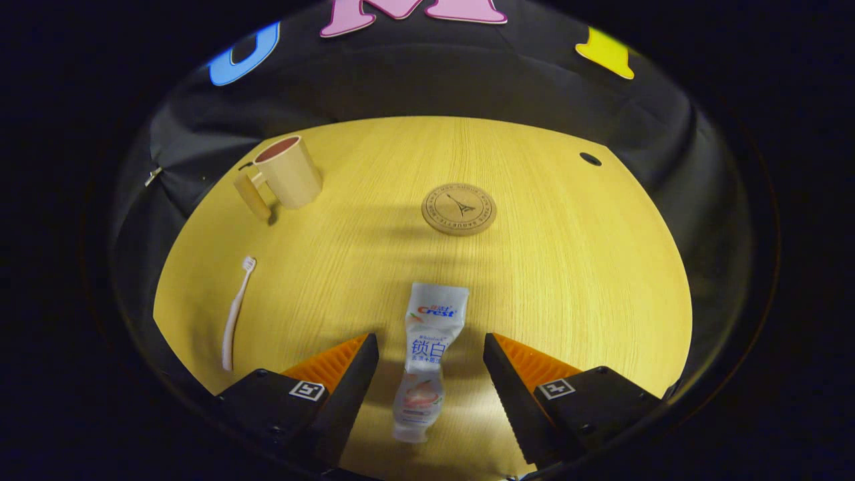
If a bug swapped left and right in a detector, which object would it wrongly call the right one, the cup or the white toothpaste tube? -> the cup
Is the claim 'the white toothpaste tube is nearer the camera than the cup' false? -> no
If the cup were pushed directly away from the centre of the photo, which way would it move in the image, right or left? -> left
